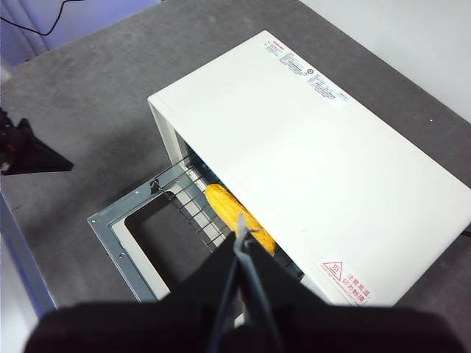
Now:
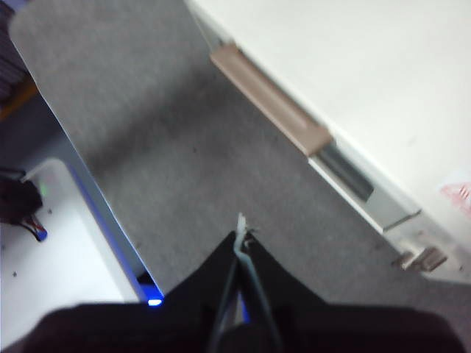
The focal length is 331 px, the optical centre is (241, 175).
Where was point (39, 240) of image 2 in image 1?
out of view
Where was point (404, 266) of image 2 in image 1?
hidden
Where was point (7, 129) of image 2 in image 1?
out of view
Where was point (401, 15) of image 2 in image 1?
[302, 148]
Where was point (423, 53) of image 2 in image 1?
[315, 173]
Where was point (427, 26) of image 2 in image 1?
[318, 156]
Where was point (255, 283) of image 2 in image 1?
on the gripper
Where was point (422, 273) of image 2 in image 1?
hidden
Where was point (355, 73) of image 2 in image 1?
[272, 182]
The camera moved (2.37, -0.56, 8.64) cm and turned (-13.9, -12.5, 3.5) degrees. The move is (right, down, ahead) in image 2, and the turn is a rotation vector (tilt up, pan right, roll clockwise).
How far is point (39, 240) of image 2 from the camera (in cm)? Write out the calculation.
In image 1: out of view, so can't triangulate
Estimated depth ≈ 49.5 cm
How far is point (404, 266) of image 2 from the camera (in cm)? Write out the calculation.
In image 1: hidden, so can't triangulate
Estimated depth ≈ 31.2 cm
